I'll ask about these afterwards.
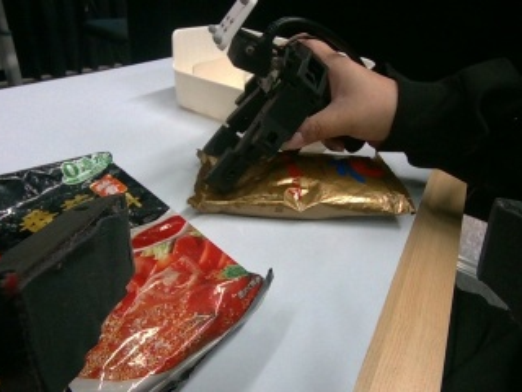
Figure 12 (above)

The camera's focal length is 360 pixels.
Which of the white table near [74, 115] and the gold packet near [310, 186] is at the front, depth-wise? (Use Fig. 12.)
The nearer one is the gold packet.
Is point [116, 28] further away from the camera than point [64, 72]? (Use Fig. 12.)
no
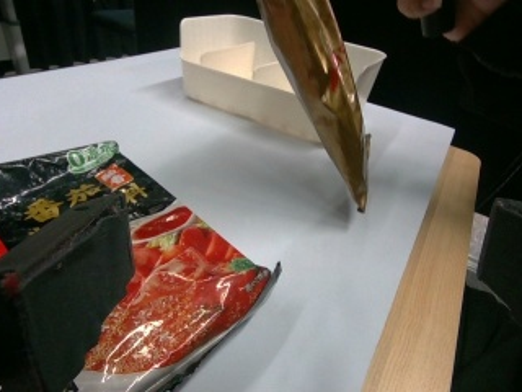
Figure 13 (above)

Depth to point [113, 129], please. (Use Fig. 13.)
Roughly 14.6 in.
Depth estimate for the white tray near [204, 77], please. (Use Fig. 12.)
I'd estimate 18.1 in.
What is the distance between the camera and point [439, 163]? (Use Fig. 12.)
It's roughly 12.4 in from the lens.
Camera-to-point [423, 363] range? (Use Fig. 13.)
The camera is 8.5 in from point [423, 363].
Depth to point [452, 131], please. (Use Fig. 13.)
It's about 20.1 in away.
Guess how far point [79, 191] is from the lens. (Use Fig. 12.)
Roughly 10.5 in from the viewpoint.
